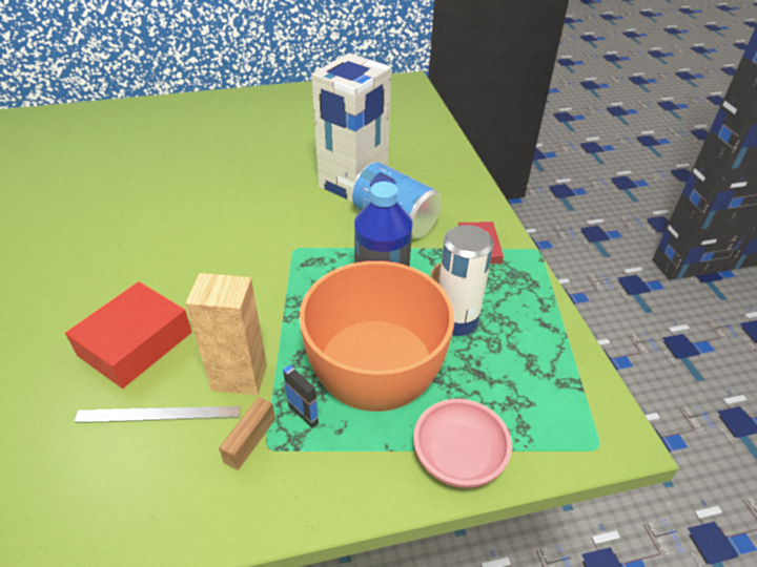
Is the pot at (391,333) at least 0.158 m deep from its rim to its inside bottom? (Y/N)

N

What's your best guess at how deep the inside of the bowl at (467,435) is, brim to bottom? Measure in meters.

0.020 m

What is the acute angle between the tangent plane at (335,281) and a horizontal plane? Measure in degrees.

88 degrees

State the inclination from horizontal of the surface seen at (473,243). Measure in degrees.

0 degrees

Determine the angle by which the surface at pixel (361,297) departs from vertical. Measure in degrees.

11 degrees

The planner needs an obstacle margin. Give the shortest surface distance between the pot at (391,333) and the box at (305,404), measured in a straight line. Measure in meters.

0.020 m

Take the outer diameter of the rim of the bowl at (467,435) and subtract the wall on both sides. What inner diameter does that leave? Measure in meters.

0.087 m

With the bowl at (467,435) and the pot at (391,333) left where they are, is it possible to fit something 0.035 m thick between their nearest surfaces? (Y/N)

N

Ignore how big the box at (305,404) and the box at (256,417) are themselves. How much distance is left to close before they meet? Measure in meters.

0.020 m

